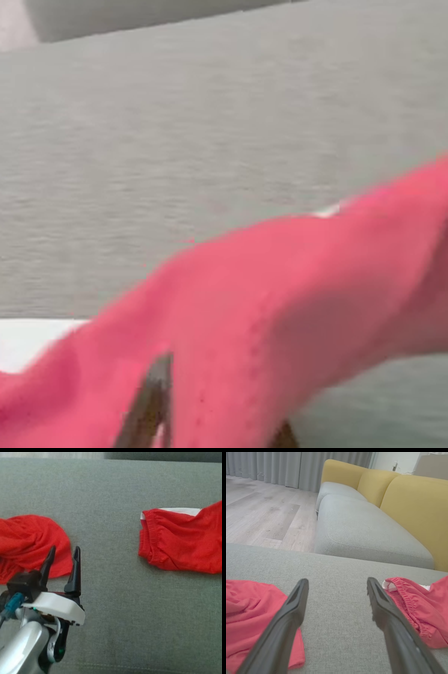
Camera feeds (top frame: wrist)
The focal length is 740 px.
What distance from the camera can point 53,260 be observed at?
26.5cm

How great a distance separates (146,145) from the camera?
11.26 inches

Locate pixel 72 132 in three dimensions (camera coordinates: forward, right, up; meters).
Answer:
(0.306, -0.061, 0.037)

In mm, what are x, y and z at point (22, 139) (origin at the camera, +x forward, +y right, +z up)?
(314, -85, 35)

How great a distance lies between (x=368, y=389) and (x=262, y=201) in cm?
7.7

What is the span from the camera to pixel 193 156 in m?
0.273

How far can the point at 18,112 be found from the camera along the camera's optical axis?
327mm

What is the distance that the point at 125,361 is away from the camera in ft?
0.616

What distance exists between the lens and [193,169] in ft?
0.883

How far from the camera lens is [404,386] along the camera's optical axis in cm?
19.7

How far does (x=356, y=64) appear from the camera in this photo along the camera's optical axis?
279mm

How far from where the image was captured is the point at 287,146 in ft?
0.858

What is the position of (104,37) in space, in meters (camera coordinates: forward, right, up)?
(0.355, -0.056, 0.086)
